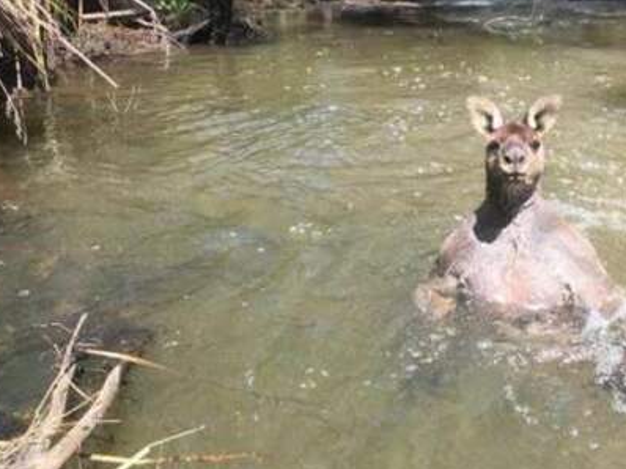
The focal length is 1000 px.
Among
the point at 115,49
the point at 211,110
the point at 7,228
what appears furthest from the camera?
the point at 115,49

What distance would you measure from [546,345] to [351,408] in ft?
3.15

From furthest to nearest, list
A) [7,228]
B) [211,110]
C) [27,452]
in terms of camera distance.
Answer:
1. [211,110]
2. [7,228]
3. [27,452]

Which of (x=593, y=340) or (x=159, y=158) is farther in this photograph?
(x=159, y=158)

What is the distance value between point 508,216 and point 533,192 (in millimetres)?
158

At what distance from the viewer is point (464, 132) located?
801cm

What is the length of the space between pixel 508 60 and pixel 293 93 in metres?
2.82

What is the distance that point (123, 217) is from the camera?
609cm

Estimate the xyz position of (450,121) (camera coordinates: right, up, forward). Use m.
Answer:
(1.16, 0.95, 8.36)

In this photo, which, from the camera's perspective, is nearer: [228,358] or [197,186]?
[228,358]

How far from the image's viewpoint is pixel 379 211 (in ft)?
20.4

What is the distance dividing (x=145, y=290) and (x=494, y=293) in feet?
5.71

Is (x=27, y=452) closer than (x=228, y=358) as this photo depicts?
Yes

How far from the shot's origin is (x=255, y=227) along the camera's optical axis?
19.5ft

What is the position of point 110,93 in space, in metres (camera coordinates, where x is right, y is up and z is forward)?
(-1.89, 1.32, 9.36)

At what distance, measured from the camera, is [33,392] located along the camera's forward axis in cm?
396

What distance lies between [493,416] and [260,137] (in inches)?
178

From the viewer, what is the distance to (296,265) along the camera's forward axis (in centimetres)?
534

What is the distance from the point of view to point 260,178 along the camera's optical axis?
22.6 ft

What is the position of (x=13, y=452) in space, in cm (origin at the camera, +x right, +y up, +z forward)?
(-85, -62, 286)

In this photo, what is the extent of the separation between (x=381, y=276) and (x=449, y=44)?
7487mm

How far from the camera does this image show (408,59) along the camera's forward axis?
11.2 meters

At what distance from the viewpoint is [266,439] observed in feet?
11.9
